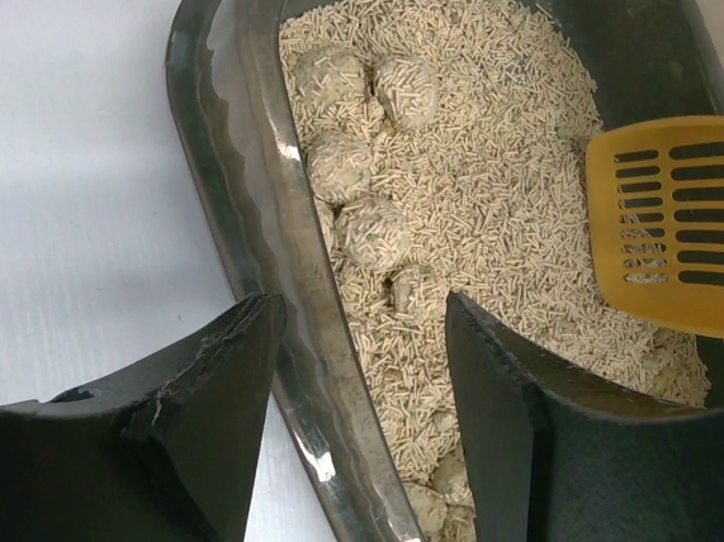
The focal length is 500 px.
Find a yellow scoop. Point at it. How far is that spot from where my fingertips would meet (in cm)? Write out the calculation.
Where the fingertips would meet: pixel (359, 303), depth ≈ 14.9 cm
Yellow scoop: pixel (676, 184), depth ≈ 25.8 cm
Forward = object depth - fingertip depth = 25.8 - 14.9 = 10.9 cm
Right of the fingertips ≈ 16.6 cm
Down from the fingertips ≈ -4.9 cm
Distance = √(forward² + right² + down²) = √(10.9² + 16.6² + (-4.9)²) = 20.5 cm
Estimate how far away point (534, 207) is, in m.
0.277
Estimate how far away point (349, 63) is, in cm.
24.0
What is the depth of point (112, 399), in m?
0.070
